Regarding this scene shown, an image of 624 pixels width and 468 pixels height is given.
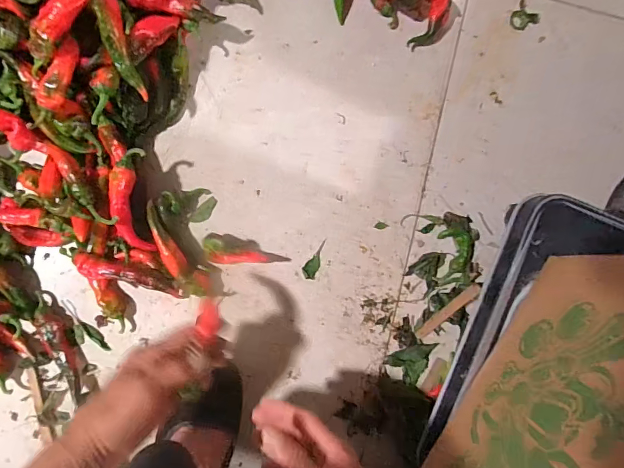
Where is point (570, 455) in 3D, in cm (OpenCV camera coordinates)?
(17.3, 14.9, 28.4)

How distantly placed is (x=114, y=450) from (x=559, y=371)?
356 mm

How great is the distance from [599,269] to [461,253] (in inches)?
6.35

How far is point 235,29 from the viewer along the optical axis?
0.500 metres

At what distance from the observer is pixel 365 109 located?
0.514 meters

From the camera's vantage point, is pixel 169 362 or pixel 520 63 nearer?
pixel 169 362

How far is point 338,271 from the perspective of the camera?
50.5 centimetres

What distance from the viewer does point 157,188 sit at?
47.1cm

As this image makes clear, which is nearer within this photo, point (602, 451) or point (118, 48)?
point (602, 451)

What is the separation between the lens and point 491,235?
51.8cm

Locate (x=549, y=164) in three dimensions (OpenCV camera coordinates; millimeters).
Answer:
(285, -83, 523)

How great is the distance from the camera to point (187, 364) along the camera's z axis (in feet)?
1.088

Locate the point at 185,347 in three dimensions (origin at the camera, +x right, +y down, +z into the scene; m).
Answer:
(-0.114, 0.102, 0.355)

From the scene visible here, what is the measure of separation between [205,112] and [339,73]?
0.560ft

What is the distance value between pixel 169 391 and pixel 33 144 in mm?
309

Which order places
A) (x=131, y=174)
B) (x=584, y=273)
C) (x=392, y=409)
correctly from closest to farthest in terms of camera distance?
(x=584, y=273) → (x=131, y=174) → (x=392, y=409)

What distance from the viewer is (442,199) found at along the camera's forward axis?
52.1 cm

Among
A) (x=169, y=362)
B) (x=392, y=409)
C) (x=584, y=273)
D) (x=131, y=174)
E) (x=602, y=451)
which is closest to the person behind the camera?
(x=602, y=451)

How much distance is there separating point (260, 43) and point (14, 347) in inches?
18.14

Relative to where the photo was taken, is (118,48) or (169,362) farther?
(118,48)

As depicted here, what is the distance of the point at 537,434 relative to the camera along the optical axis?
0.316m

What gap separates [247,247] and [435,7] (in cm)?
36.0

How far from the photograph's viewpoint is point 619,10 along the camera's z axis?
53.7 cm
